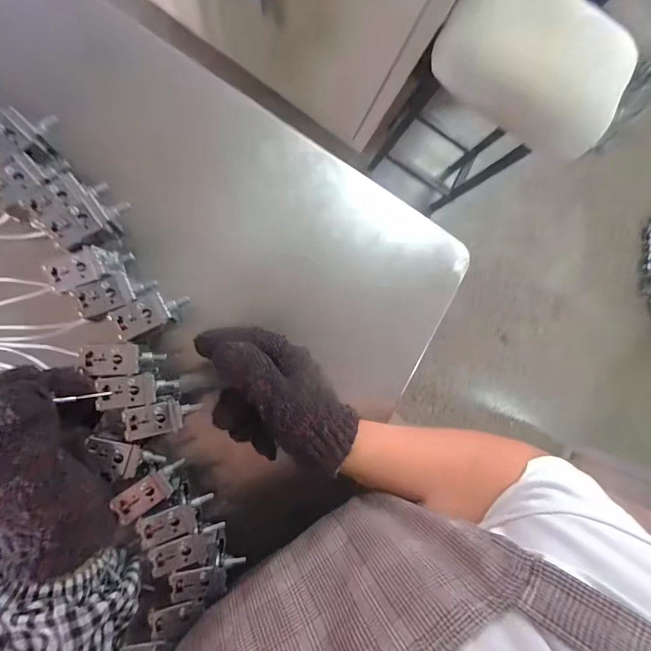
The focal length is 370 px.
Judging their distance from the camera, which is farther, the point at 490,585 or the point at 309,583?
the point at 309,583

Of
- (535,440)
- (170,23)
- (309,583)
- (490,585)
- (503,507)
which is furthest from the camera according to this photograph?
(535,440)

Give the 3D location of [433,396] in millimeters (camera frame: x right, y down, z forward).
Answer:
(418, 278, 1433)

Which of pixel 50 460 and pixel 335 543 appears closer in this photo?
pixel 50 460

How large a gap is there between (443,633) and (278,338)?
0.660ft

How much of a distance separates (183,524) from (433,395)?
127.7 centimetres

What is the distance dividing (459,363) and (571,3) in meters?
1.058

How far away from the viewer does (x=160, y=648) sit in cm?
27.4

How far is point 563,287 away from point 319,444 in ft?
6.105

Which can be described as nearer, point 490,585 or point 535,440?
point 490,585

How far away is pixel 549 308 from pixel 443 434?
1.369 meters

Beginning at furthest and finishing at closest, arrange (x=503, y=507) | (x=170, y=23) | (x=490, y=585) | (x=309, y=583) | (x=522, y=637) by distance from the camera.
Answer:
(x=170, y=23) > (x=503, y=507) > (x=309, y=583) > (x=490, y=585) > (x=522, y=637)

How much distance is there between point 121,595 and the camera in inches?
9.35

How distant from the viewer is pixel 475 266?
1.480 m

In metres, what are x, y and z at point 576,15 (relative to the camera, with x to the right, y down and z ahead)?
(0.495, -0.611, 0.728)

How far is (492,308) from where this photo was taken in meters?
1.502

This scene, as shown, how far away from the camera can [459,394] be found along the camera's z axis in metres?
1.436

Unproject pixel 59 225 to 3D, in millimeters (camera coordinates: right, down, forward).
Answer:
(-178, -67, 247)

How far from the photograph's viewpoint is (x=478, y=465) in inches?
11.75

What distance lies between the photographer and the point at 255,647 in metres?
0.217

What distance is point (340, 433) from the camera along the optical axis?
0.272 m

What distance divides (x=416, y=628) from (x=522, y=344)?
151.9 centimetres

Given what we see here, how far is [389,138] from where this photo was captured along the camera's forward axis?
1178 millimetres
